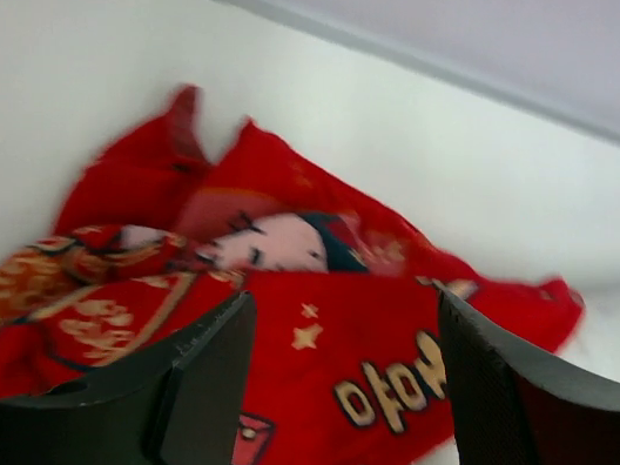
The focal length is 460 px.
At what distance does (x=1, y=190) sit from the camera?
406 millimetres

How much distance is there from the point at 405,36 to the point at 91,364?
20.39 inches

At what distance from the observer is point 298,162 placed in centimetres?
45.7

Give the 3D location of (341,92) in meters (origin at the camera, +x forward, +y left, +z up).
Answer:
(0.558, -0.038, 0.170)

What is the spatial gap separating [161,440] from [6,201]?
407 millimetres

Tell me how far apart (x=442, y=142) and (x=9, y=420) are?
0.598 meters

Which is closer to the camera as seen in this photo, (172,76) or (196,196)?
(196,196)

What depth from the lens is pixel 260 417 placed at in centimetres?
35.4

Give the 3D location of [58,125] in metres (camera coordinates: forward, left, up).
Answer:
(0.436, 0.231, 0.099)

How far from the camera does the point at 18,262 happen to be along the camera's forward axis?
12.83 inches

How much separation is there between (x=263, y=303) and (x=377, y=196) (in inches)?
9.51

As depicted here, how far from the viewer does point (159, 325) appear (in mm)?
327

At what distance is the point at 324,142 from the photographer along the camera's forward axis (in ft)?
1.739

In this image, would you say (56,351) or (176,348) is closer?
(176,348)

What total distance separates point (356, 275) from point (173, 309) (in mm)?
144

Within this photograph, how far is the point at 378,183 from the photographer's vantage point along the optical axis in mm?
540

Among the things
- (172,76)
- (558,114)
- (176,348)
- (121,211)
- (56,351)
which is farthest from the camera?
(558,114)

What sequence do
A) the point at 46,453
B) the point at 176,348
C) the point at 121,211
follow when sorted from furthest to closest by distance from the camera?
the point at 121,211 > the point at 176,348 > the point at 46,453

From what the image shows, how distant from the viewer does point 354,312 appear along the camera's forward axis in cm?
36.0

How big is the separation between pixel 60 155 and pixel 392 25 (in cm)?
40.8

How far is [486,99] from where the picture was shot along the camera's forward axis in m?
0.646

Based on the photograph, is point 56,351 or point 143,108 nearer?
point 56,351

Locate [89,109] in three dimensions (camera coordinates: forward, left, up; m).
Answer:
(0.450, 0.209, 0.117)
